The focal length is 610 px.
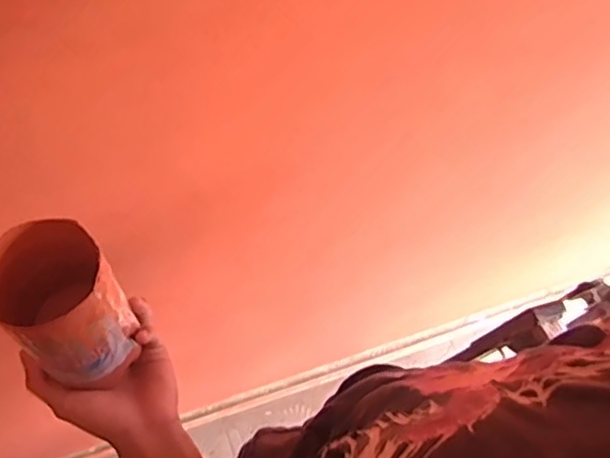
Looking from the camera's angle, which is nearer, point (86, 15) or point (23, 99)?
point (86, 15)

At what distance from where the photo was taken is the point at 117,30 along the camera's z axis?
527 millimetres

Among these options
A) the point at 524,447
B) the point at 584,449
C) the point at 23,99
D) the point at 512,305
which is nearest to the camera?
the point at 584,449

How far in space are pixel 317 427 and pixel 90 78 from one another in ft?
1.263

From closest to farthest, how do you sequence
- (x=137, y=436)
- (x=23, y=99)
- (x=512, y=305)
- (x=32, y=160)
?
(x=137, y=436), (x=23, y=99), (x=32, y=160), (x=512, y=305)

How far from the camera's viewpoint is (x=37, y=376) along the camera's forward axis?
46.8cm

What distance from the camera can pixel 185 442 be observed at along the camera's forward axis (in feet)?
1.631

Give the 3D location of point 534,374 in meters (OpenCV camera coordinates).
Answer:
(0.128, 0.081, 0.347)

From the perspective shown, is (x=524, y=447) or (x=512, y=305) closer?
(x=524, y=447)

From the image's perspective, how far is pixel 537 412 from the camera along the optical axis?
30.2 centimetres

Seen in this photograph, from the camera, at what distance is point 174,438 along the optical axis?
49.3 centimetres

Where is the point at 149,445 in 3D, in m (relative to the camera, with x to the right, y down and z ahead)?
(-0.125, 0.173, 0.481)

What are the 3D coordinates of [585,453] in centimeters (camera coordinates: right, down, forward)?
(11.1, 9.0, 24.9)

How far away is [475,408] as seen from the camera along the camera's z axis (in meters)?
0.338

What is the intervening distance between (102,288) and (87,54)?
0.236 m

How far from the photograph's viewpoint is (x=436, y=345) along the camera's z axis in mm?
2015

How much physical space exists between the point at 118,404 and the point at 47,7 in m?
0.319

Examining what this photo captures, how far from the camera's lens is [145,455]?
47.9 cm

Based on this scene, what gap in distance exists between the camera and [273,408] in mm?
1819

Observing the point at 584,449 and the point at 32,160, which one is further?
the point at 32,160

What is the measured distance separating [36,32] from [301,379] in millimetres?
1576

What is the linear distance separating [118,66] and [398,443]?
1.431 feet

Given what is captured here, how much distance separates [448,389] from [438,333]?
169.2 cm
